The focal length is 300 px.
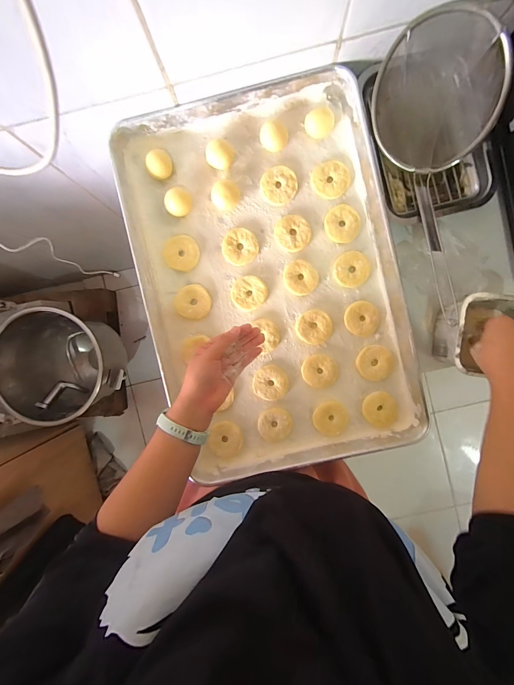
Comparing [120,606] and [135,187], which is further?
[135,187]

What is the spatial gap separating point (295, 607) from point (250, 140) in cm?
60.5

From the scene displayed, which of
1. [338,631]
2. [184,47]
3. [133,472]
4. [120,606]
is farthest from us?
[184,47]

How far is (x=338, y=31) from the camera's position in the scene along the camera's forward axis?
0.414 metres

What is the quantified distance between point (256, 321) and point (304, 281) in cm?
10.6

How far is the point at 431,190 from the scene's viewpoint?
19.90 inches

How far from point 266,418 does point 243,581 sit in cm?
32.7

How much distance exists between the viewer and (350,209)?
504 millimetres

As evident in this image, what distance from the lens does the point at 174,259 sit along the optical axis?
20.46 inches

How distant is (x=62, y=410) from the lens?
1.003m

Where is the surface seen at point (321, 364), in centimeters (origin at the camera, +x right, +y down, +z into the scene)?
(11.0, 3.8, 51.6)

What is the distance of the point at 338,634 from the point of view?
0.537 feet

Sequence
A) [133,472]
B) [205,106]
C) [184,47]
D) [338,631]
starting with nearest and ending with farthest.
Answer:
[338,631] → [133,472] → [184,47] → [205,106]

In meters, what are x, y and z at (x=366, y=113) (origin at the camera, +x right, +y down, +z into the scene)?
(0.172, -0.359, 0.473)

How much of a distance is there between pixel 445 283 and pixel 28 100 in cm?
64.0

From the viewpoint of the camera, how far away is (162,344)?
500 mm

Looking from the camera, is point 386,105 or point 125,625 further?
point 386,105

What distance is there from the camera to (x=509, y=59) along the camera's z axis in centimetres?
42.9

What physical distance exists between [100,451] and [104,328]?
0.558 m

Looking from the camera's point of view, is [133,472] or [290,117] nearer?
[133,472]

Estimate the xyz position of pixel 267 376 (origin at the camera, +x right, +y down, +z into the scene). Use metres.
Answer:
(0.018, 0.059, 0.517)

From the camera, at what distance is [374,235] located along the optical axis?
503mm

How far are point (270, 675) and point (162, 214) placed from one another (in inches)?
22.03
